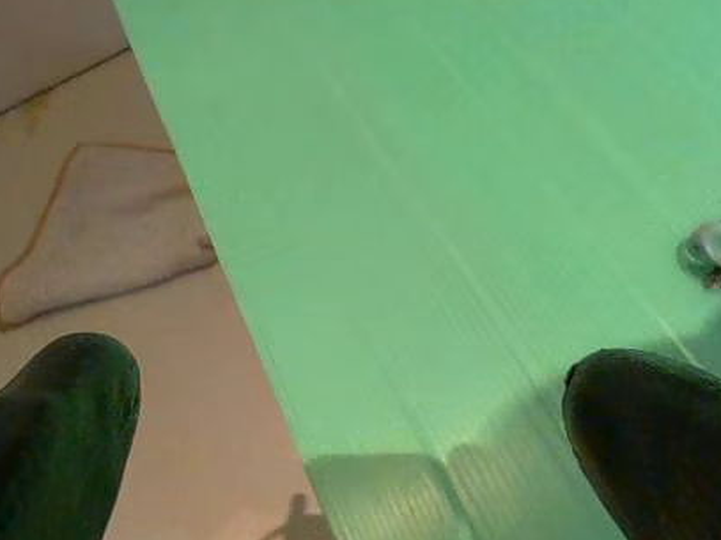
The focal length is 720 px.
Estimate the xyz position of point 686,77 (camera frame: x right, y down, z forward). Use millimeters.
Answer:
(117, -69, 273)

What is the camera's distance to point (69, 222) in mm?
932

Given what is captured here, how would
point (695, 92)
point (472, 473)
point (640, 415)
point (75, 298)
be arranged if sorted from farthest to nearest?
point (75, 298), point (695, 92), point (472, 473), point (640, 415)

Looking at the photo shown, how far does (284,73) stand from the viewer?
1.060ft

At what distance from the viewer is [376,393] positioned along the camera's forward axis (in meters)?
0.23

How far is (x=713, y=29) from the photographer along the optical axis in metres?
0.28

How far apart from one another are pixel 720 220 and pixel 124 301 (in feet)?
2.49

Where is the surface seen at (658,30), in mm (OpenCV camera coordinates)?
(112, -91, 289)

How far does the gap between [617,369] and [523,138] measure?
0.621 feet

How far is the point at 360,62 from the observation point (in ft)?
1.03

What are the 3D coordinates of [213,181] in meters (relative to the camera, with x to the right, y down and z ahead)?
(-0.061, -0.036, 0.296)

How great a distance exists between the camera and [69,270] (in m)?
0.89

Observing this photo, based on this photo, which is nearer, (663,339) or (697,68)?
(663,339)

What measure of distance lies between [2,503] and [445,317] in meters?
0.19

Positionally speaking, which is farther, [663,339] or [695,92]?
[695,92]

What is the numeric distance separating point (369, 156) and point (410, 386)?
99 millimetres

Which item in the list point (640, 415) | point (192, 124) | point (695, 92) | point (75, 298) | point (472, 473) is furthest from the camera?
point (75, 298)

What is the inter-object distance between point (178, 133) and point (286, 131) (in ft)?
0.17

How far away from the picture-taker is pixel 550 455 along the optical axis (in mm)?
208

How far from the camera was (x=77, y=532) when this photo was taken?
0.08 metres

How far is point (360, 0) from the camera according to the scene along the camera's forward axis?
33.8 cm

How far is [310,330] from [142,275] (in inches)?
26.69
